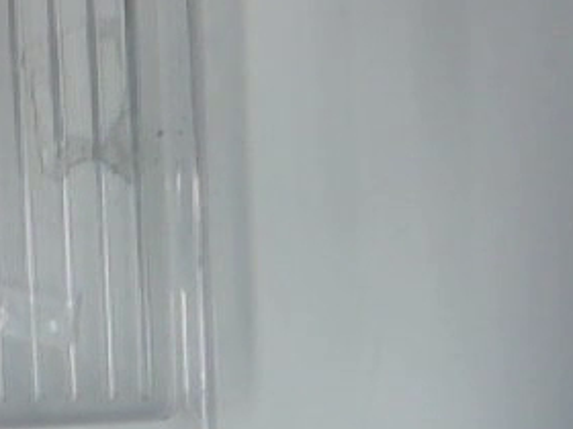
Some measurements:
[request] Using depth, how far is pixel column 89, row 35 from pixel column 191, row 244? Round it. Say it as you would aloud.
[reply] Seven centimetres.
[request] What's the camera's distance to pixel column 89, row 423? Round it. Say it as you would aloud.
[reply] Thirty centimetres.
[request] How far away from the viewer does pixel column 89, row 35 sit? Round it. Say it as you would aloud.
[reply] Thirty centimetres.
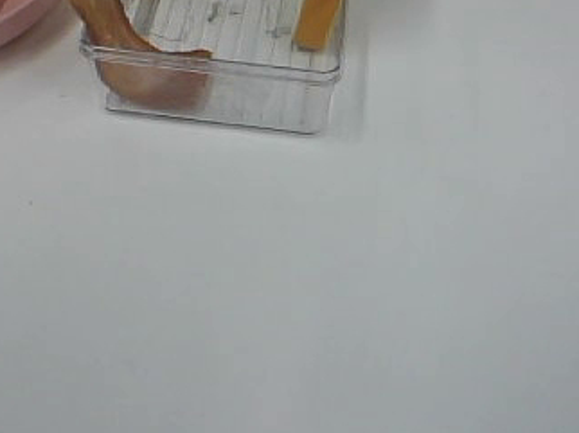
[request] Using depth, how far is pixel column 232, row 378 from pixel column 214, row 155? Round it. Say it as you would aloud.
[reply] Thirteen centimetres.
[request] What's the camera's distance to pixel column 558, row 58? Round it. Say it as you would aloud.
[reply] Fifty-three centimetres.
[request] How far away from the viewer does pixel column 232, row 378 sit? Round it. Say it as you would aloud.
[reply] Thirty-nine centimetres.
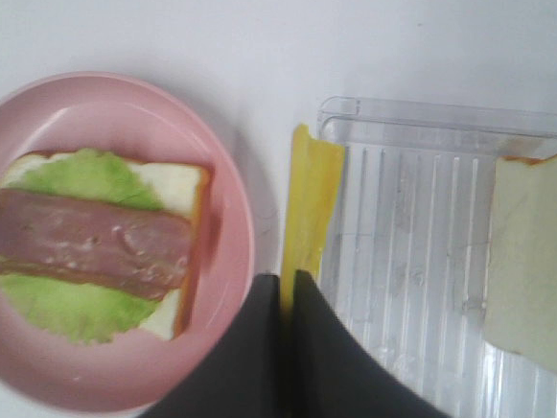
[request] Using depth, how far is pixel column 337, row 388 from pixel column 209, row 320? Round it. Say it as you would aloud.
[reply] Twenty-four centimetres.
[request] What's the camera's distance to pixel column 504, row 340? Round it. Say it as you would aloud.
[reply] Twenty-six centimetres.
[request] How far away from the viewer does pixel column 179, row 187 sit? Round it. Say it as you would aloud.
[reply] Twenty-nine centimetres.
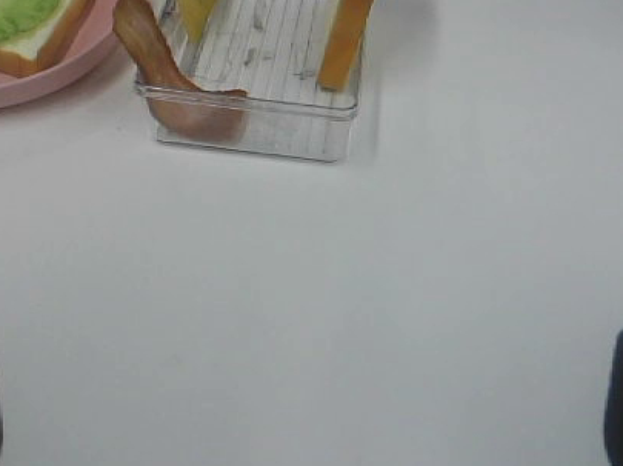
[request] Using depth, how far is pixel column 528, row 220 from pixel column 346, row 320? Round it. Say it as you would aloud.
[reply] Thirteen centimetres.
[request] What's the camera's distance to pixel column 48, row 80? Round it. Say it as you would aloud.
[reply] Forty-seven centimetres.
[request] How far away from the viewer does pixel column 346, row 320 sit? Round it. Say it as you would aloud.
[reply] Forty-one centimetres.
